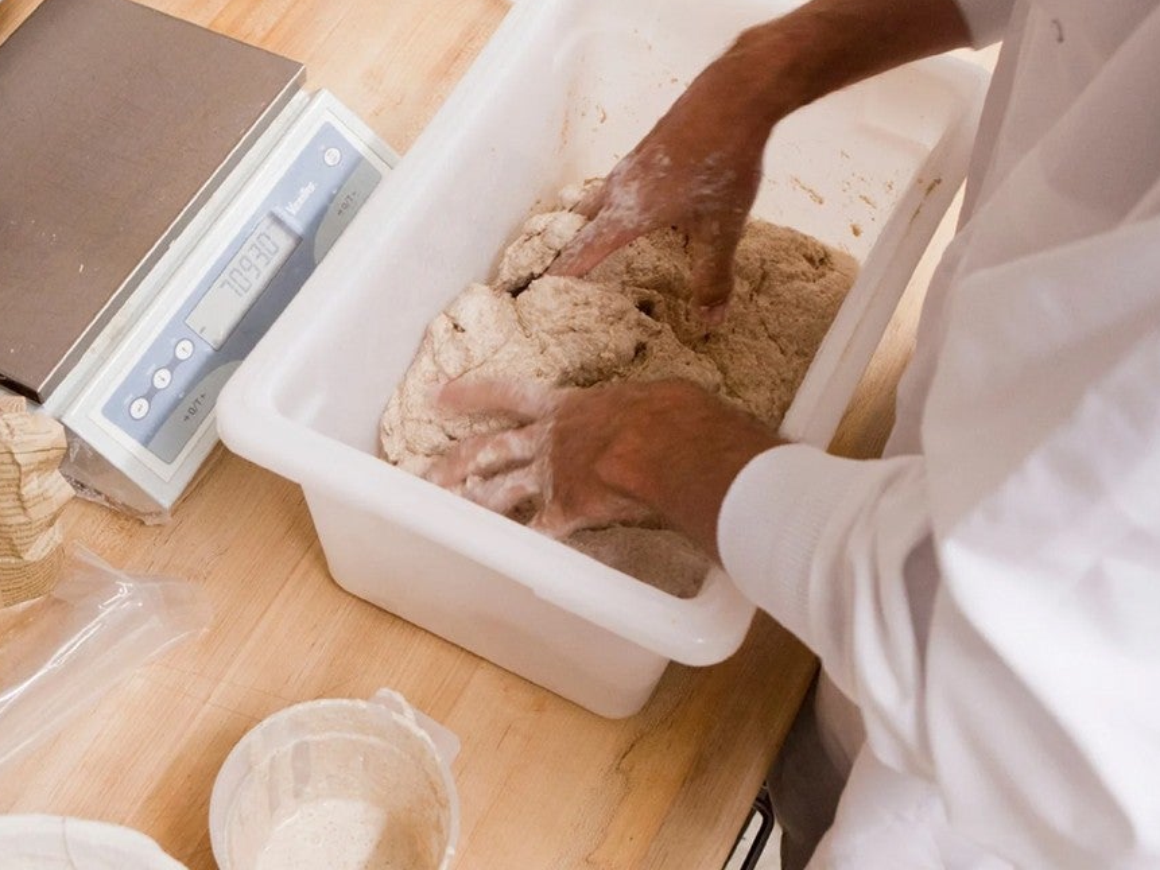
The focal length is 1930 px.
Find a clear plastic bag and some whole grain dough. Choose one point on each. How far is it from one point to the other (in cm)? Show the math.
Clear plastic bag: pixel (45, 678), depth ≈ 112.2 cm
Whole grain dough: pixel (621, 346), depth ≈ 121.6 cm
Difference across the image ≈ 39.6 cm
Depth difference = 121.6 − 112.2 = 9.4 cm
Total distance = √(difference across the image² + depth difference²) = √(39.6² + 9.4²) = 40.7 cm
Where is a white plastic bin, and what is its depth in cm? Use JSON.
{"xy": [457, 236], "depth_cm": 123.0}
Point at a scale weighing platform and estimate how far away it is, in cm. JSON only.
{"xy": [96, 232], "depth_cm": 119.8}
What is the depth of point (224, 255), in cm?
122.1
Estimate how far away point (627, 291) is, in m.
1.25
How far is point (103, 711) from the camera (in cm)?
112.2
